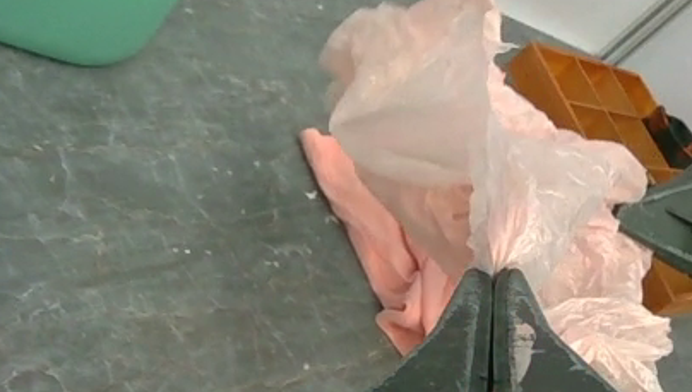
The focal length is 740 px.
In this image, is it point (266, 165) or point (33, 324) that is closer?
point (33, 324)

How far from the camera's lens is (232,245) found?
51.2 cm

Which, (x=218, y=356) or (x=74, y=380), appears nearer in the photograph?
(x=74, y=380)

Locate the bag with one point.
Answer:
(485, 151)

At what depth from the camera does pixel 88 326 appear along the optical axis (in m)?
0.431

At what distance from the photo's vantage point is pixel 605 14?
104.2 cm

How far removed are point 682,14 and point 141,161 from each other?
84.5 cm

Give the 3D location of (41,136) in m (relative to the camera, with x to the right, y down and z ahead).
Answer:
(-0.175, -0.036, 0.483)

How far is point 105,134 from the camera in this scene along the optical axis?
0.509m

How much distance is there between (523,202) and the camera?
151 mm

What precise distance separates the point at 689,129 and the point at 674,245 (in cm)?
59.7

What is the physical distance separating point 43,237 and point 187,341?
0.314ft

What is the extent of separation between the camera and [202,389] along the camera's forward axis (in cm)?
44.3

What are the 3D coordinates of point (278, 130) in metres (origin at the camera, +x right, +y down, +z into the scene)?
(-0.049, -0.051, 0.598)

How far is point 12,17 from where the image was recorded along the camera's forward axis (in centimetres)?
48.3

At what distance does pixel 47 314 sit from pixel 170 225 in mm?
96

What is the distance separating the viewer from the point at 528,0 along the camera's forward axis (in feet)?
3.248
